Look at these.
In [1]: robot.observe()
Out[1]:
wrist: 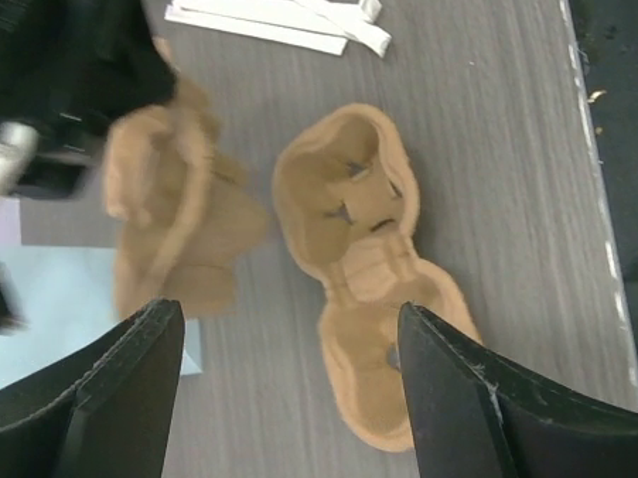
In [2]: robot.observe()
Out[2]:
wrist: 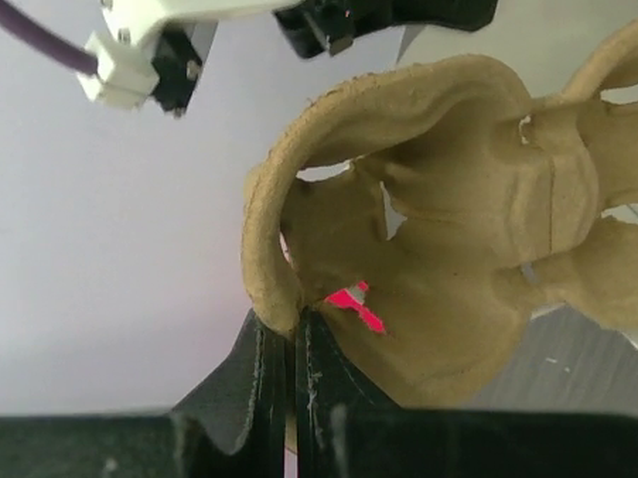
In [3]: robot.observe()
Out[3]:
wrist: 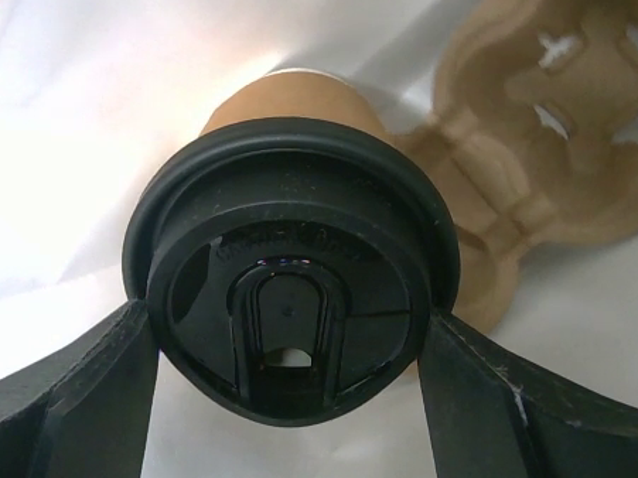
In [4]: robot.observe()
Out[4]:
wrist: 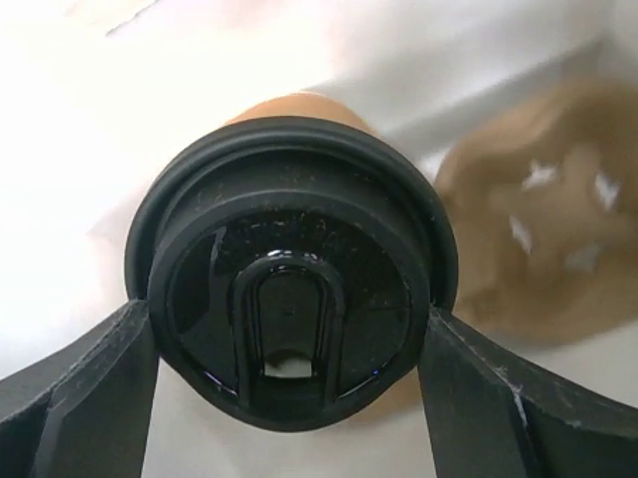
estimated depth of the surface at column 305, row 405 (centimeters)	15.2
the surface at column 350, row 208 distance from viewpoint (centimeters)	12.3
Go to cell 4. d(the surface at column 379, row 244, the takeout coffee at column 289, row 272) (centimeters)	2.3
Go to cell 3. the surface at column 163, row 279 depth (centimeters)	12.9
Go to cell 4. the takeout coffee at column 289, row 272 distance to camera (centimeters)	13.3
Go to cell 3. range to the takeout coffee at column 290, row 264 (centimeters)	12.9
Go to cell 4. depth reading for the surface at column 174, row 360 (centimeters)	14.4
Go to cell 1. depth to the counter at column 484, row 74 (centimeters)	35.1
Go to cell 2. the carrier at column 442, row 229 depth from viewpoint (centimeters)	16.5
